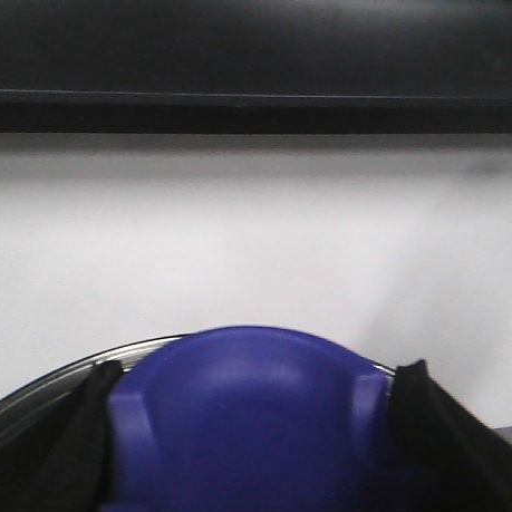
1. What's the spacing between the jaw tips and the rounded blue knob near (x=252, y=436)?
0.9 cm
